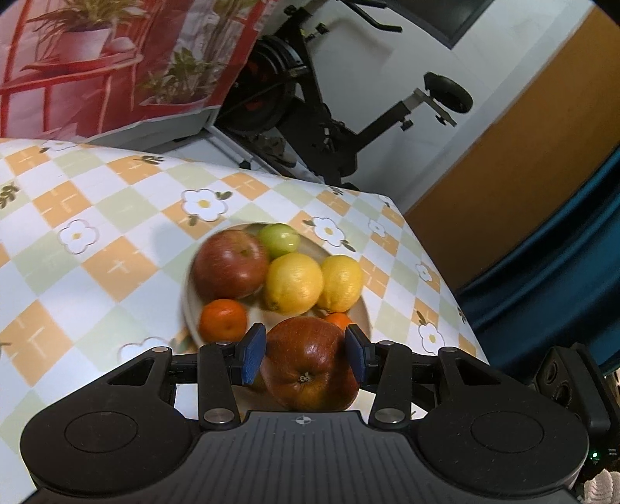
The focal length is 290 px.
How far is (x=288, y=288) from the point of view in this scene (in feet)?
0.818

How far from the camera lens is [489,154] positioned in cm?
64.0

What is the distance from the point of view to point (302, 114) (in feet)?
3.640

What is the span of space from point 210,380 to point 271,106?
127.1 centimetres

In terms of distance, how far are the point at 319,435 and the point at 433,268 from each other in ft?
1.759

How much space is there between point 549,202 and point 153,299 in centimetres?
94.4

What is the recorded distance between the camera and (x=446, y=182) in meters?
0.745

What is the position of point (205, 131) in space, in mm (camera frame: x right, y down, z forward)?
(-469, -623, 1221)

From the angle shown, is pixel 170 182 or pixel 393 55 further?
pixel 393 55

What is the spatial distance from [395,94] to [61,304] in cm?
139.6

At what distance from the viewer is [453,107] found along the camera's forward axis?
83.4cm

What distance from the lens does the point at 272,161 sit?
4.387 feet

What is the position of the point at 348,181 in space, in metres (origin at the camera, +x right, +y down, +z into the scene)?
(0.237, -0.429, 1.473)

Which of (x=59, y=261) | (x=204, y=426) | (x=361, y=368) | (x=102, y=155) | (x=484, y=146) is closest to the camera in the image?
(x=204, y=426)

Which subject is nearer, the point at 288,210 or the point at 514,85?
the point at 288,210

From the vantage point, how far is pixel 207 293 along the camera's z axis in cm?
23.1

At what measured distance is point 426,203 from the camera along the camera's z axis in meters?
0.806

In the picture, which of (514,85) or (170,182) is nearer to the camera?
(170,182)

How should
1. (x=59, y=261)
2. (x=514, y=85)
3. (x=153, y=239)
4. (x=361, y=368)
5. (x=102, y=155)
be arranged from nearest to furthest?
(x=361, y=368)
(x=59, y=261)
(x=153, y=239)
(x=102, y=155)
(x=514, y=85)

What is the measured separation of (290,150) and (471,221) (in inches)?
39.01

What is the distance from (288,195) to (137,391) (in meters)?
0.388

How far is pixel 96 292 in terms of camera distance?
7.87 inches

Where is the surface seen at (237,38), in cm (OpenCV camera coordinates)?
(-24.4, -82.5, 81.0)
